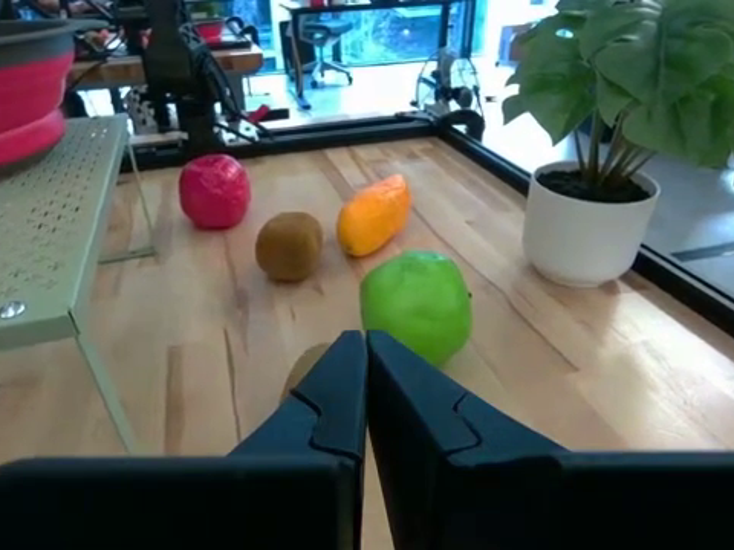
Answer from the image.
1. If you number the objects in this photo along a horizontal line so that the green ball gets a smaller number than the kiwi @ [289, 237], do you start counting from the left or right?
right
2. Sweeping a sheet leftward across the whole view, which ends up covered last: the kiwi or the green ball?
the kiwi
